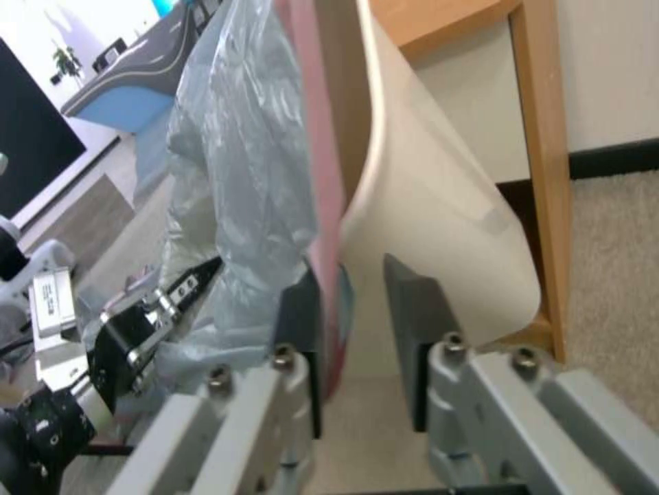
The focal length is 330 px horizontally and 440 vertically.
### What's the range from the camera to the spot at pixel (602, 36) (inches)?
23.1

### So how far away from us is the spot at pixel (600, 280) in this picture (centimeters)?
57.8

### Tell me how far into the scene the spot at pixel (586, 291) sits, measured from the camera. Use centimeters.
57.9

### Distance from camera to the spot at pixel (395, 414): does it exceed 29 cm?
Yes

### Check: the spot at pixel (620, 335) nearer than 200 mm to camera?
No

